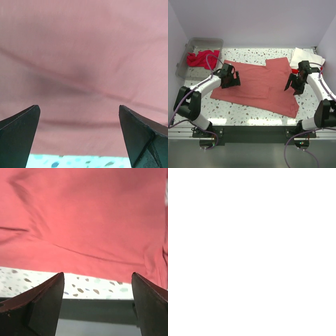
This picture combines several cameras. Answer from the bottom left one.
Operator: The cloth near 79,210: how far in front of the fingers, along the direction the hand points?
Robot: 11.2 cm
Operator: Are you pointing at the cloth near 79,210 closely enough that the miss is under 4 cm? Reply YES or NO.
Robot: YES
